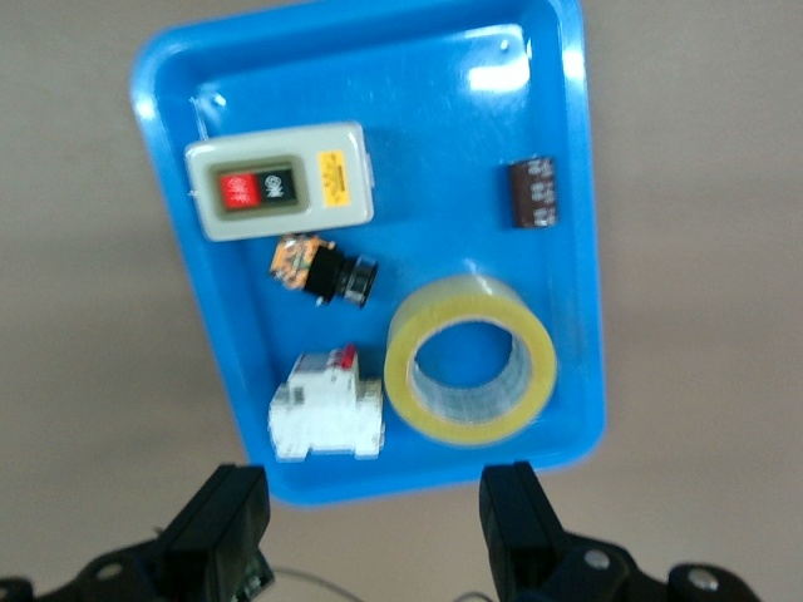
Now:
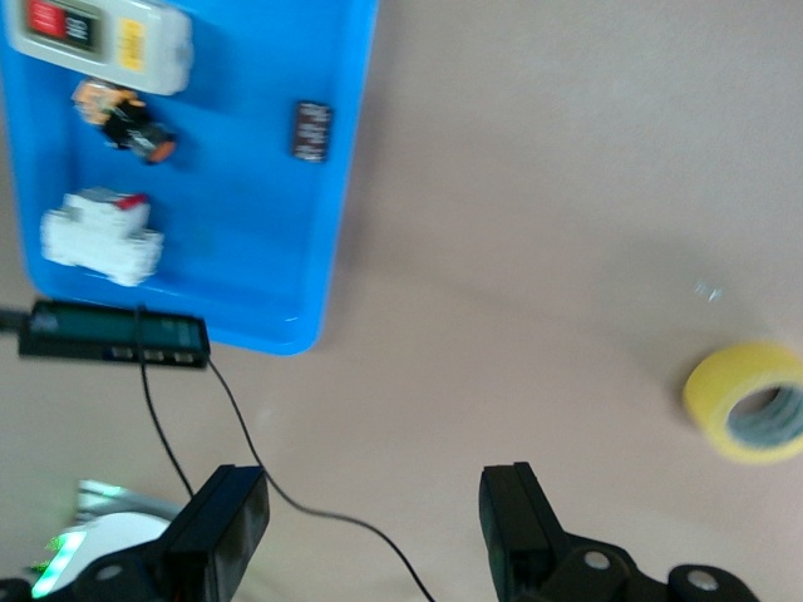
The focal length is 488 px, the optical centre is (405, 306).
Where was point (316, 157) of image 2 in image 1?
[550, 219]
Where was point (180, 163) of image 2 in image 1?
[383, 293]
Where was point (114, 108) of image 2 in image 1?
[311, 261]
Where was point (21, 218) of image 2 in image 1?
[240, 424]
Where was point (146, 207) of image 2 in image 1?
[356, 357]
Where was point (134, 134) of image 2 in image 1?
[340, 280]
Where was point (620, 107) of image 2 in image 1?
out of view
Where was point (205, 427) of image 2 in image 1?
[479, 582]
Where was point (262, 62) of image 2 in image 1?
[449, 143]
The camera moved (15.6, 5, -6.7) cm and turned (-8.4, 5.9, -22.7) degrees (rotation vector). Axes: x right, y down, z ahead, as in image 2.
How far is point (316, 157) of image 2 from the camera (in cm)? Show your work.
In image 1: (550, 219)
Lens distortion: small
With the camera's turn undone = (550, 219) rotated by (8.4, -5.9, 22.7) degrees = (537, 202)
Disparity in x = 537 - 316 = 221 px
Pixels from centre = 537 - 405 = 132 px
Depth = (focal length · move right - pixels from centre · move ahead) / disparity = (488 · 15.6 - 132 · (-6.7)) / 221 = (7612.8 - (-884.4)) / 221 = 8497.2 / 221 = 38.4 cm
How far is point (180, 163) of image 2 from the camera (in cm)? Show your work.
In image 1: (383, 293)
Lens distortion: small
With the camera's turn undone = (383, 293) rotated by (8.4, -5.9, 22.7) degrees = (354, 204)
Disparity in x = 354 - 180 = 174 px
Pixels from centre = 354 - 405 = -51 px
Depth = (focal length · move right - pixels from centre · move ahead) / disparity = (488 · 15.6 - (-51) · (-6.7)) / 174 = (7612.8 - 341.7) / 174 = 7271.1 / 174 = 41.8 cm
